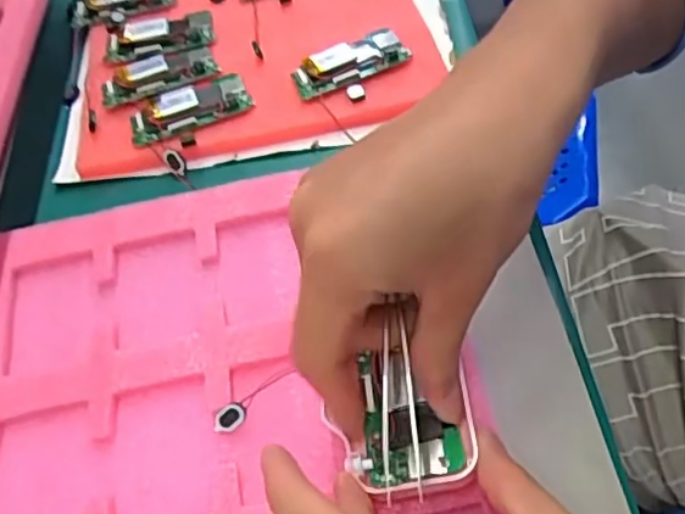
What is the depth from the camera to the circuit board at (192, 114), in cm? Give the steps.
Opposite edges: (132, 140), (252, 97)
Actual span parallel to the image plane ~ 7.7 cm
Span in pixels = sqrt((252 - 132)**2 + (140 - 97)**2) = 127 px
Focal length ~ 720 px
Distance = focal length * actual span / span in pixels = 720 * 7.7 / 127 = 43.7 cm
